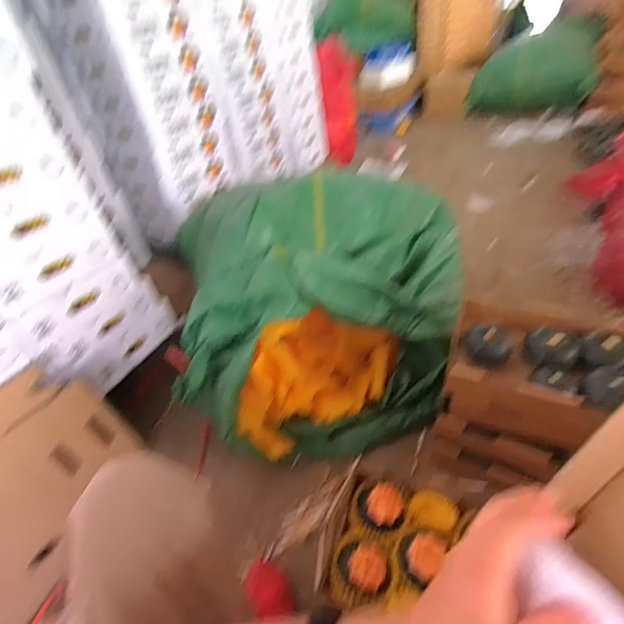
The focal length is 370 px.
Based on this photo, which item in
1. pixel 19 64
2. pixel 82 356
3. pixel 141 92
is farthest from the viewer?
pixel 141 92

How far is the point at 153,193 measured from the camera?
1291 mm

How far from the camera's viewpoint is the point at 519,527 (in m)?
0.24

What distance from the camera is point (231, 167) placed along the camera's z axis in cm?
155.1

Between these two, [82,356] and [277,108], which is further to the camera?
[277,108]

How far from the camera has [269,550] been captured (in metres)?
0.72

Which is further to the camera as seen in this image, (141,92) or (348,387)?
(141,92)

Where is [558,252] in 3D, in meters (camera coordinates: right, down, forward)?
(0.980, -0.239, 1.477)

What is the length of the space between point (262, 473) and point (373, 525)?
0.26m

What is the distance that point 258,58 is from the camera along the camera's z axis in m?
1.54

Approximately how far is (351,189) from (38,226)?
0.68 metres

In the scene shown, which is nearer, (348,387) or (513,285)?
(348,387)

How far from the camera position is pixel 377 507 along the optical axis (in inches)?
26.89

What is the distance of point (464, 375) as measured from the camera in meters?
0.67

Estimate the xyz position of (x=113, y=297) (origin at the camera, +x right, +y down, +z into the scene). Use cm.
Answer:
(-45.5, -3.4, 85.2)

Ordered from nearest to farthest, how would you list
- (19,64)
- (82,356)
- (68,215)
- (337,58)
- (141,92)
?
(19,64)
(68,215)
(82,356)
(141,92)
(337,58)

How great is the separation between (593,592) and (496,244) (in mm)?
1388

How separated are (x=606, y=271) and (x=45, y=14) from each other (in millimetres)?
1855

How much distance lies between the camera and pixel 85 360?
0.84m

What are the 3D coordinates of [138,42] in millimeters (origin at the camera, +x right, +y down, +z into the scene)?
(-506, -785, 1081)

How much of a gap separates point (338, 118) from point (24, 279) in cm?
185.7

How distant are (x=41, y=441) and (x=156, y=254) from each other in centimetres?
82.5

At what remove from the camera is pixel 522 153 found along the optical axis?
2425 millimetres
